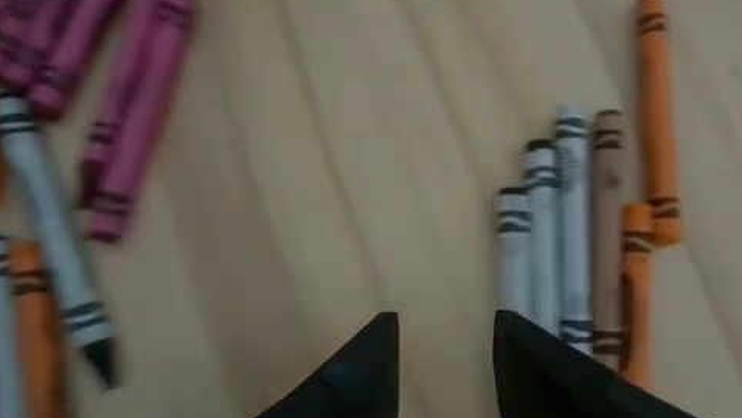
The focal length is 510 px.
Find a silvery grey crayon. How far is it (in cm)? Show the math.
Position in the image: (24, 145)
Endpoints: (5, 91), (109, 388)
Size in the image = √((109 − 5)² + (388 − 91)²) = 315 px
Actual size ≈ 9.1 cm
Distance from the camera = focal length × actual size ÷ size in the image = 510 × 9.1 ÷ 315 = 14.7 cm
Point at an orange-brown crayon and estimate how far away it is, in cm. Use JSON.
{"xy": [38, 320], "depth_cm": 13.6}
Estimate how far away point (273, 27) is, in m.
0.16
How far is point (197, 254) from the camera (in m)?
0.15
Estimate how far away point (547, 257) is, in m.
0.15
